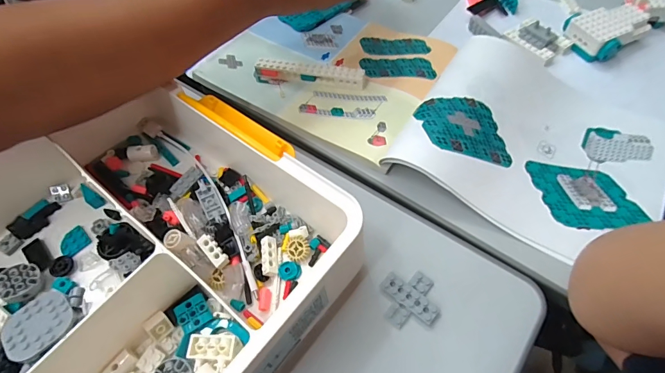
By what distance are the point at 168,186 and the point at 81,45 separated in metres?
0.135

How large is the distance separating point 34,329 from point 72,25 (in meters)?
0.230

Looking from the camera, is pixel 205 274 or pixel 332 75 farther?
pixel 332 75

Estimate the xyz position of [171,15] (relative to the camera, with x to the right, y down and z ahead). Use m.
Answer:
(-0.131, -0.139, 0.305)

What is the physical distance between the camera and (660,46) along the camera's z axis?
0.439 m

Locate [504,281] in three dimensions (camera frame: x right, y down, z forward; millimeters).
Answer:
(139, 77, 304)

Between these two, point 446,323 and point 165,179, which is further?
point 165,179

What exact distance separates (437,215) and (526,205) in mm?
80

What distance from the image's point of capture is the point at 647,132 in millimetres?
373

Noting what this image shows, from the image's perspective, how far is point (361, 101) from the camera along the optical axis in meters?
0.411

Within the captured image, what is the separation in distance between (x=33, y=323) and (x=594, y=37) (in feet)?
1.983

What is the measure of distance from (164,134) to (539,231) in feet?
1.233

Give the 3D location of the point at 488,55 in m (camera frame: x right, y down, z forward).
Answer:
(0.165, -0.139, 0.398)

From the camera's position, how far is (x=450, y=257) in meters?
0.317

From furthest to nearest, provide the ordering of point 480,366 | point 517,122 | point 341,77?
1. point 341,77
2. point 517,122
3. point 480,366

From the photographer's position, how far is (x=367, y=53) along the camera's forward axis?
0.459 metres

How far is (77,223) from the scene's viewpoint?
349 millimetres

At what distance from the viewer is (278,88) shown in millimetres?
434

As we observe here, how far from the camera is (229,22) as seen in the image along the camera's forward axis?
0.337 m

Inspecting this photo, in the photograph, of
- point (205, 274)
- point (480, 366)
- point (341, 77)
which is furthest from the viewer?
point (341, 77)

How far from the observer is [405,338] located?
0.940ft

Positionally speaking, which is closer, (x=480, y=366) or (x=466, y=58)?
(x=480, y=366)

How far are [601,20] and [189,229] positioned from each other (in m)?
0.497
